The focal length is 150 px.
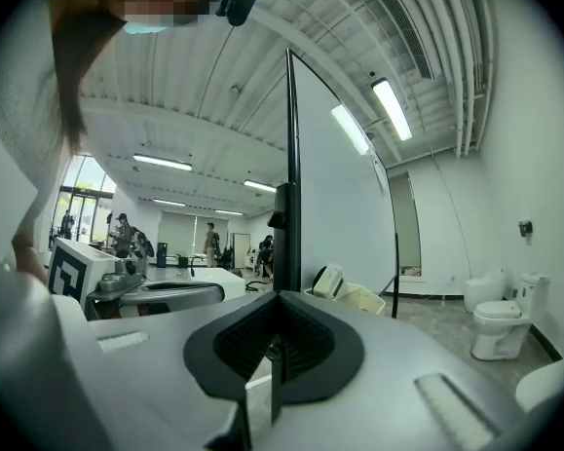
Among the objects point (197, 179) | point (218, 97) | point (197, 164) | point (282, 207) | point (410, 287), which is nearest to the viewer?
point (282, 207)

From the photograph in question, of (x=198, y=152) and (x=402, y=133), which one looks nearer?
(x=402, y=133)

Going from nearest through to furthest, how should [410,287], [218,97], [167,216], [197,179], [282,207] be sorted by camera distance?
[282,207]
[218,97]
[410,287]
[197,179]
[167,216]

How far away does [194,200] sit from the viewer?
4708mm

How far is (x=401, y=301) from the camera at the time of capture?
6.715 feet

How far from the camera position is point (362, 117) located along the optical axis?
5.280 ft

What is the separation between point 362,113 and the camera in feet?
5.047

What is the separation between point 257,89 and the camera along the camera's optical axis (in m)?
1.293

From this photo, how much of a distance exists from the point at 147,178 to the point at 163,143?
6.398 ft

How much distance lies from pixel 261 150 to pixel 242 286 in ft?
7.339

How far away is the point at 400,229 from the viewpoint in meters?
2.454

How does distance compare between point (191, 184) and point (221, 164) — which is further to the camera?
point (191, 184)

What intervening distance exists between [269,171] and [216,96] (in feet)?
6.586

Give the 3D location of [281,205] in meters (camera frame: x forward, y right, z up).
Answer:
(0.215, -0.001, 0.030)

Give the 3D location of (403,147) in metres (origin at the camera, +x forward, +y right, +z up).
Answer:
(2.065, 2.263, 1.425)

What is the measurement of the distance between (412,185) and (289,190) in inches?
129.70

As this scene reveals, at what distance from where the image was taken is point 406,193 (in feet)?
7.889

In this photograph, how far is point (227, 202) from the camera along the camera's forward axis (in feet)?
17.283

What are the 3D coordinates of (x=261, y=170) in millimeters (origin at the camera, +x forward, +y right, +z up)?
(3200, -465, 1239)

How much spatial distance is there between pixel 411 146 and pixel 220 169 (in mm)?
3943

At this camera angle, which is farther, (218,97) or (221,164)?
(221,164)

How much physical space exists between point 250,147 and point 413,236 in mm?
3368

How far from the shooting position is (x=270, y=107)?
1.571 m
